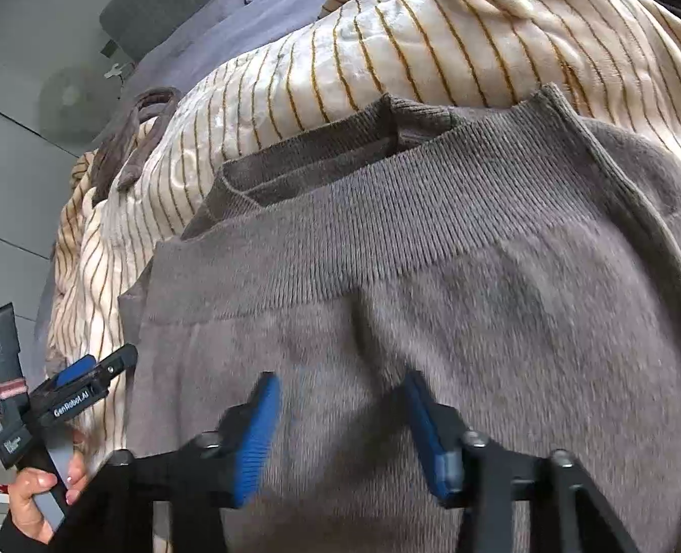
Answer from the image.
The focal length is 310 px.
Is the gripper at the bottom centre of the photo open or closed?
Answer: It is open.
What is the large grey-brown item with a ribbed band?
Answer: It is a knitted garment.
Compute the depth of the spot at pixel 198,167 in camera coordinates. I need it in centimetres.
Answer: 21.7
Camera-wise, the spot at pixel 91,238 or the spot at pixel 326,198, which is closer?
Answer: spot at pixel 326,198
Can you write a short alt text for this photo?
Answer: A gripper with blue pads reaches over a grey-brown knitted garment lying on cream striped fabric, with a hand holding a second gripper at the left.
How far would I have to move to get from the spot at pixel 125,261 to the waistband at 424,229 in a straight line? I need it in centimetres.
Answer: 30.4
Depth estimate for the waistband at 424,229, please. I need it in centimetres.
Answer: 13.7
